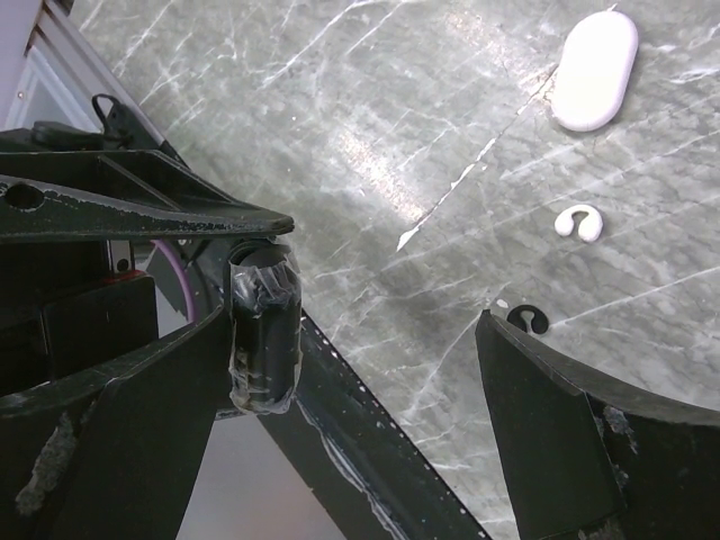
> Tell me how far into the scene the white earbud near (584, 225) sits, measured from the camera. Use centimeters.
I'd say 27.5 centimeters.
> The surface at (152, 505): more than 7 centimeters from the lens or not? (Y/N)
Y
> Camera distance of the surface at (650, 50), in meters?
0.261 meters from the camera.
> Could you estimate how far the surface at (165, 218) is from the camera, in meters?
Depth: 0.145 meters.
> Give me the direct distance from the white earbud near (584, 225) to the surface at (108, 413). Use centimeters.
Around 27.2 centimeters.
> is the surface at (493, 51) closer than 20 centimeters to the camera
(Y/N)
N
